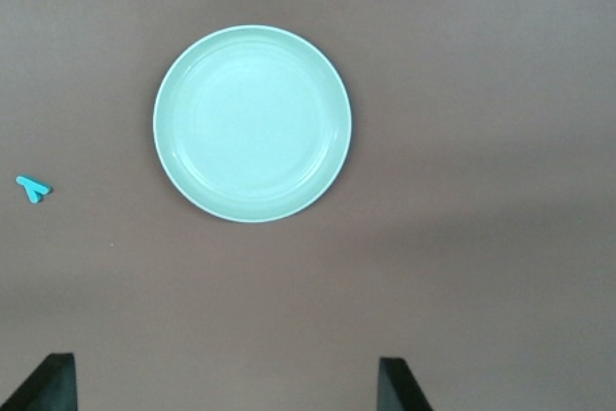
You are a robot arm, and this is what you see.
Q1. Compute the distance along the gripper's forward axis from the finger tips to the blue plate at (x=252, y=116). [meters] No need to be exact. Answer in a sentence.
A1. The axial distance from the jaws to the blue plate at (x=252, y=116) is 0.38 meters.

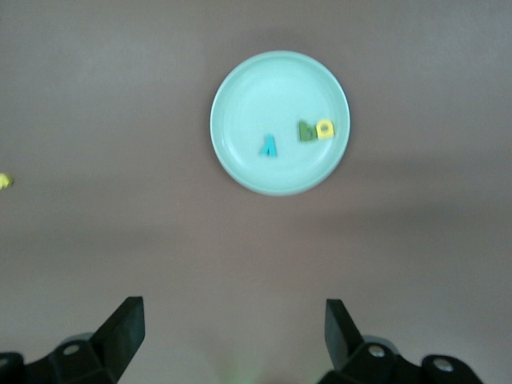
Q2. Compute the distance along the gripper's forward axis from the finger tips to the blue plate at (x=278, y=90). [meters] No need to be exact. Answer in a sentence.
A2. The axial distance from the jaws to the blue plate at (x=278, y=90) is 0.30 meters.

